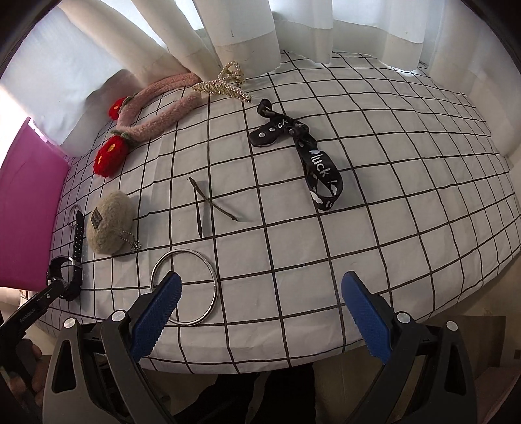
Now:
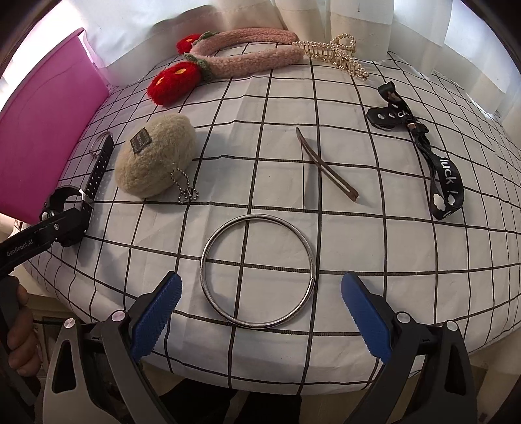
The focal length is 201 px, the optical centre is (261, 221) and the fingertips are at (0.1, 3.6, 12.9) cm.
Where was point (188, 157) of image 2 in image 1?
[128, 220]
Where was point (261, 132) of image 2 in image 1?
[171, 186]
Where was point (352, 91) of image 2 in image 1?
[240, 118]
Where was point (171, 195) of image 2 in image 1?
[127, 248]
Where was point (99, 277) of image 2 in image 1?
[98, 315]
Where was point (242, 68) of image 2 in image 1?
[153, 130]
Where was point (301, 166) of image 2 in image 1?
[198, 206]
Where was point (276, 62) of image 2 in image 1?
[178, 114]
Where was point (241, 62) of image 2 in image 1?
[151, 126]
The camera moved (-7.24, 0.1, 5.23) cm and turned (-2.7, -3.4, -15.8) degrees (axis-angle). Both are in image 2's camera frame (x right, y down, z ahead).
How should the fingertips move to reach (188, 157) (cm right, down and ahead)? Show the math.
Match in image 1: (128, 220)
Lens distortion: too large to triangulate
Depth by eye ≈ 14.0 cm
Right of the camera ≈ -5.6 cm
Down from the camera ≈ -4.9 cm
From the fingertips = (right, down, depth) − fingertips = (-5.6, -4.9, 14.0) − (0.1, 3.6, 12.9) = (-5.7, -8.5, 1.1) cm
If I closed now, would that point be between the fingertips? no
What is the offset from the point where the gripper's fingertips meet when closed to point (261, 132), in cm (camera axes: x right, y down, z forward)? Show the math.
Match in image 1: (171, 186)
Lens distortion: too large to triangulate
Depth by eye ≈ 15.6 cm
Right of the camera ≈ 0.0 cm
Down from the camera ≈ -7.4 cm
From the fingertips = (right, down, depth) − fingertips = (0.0, -7.4, 15.6) − (0.1, 3.6, 12.9) = (-0.1, -11.0, 2.7) cm
If I closed now, would that point be between the fingertips? no
